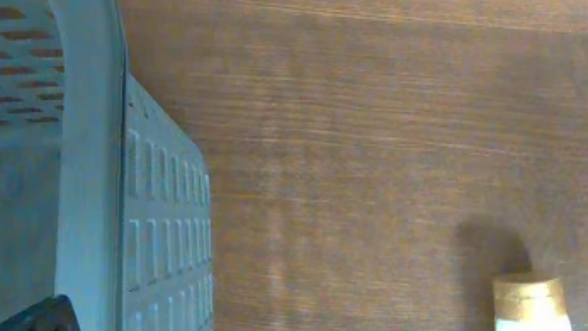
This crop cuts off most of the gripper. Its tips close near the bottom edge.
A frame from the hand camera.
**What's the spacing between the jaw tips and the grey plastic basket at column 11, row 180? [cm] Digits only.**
43.1

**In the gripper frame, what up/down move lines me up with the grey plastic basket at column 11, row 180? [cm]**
down by 15.4

